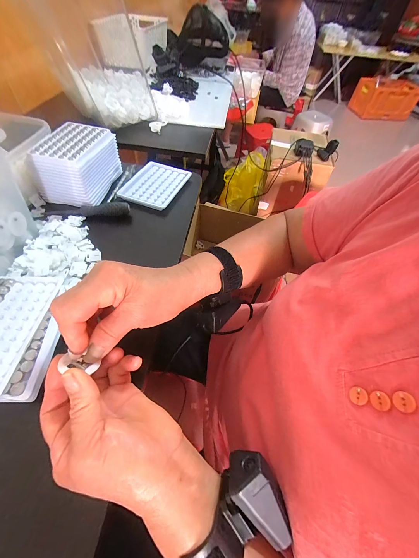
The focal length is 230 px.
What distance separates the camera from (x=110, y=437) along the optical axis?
168mm

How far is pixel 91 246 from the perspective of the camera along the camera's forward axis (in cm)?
35.3

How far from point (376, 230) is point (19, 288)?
0.386 meters

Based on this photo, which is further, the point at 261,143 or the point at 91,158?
the point at 261,143

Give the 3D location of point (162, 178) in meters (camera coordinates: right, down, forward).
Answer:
(-0.097, -0.205, 0.467)

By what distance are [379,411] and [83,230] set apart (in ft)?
1.405

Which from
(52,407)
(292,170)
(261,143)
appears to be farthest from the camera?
(261,143)

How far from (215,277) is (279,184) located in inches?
43.08

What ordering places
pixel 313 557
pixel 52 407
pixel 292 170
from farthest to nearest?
pixel 292 170
pixel 52 407
pixel 313 557

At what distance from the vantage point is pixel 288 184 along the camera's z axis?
3.853ft

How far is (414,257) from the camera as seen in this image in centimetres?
16.4

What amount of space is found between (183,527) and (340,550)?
0.104m

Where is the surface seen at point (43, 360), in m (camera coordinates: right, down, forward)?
(-0.173, 0.085, 0.239)

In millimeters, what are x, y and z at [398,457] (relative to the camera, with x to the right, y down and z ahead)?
(117, 111, 142)

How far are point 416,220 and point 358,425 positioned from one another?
0.158 m

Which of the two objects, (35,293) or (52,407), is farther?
(35,293)

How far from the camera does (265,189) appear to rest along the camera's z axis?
1.236 m

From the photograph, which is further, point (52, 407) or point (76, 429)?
point (52, 407)

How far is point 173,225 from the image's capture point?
0.548 meters

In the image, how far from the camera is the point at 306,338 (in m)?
0.214

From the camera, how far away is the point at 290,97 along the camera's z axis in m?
2.107

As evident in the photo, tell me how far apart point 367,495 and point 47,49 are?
954 millimetres

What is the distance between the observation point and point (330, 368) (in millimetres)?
192
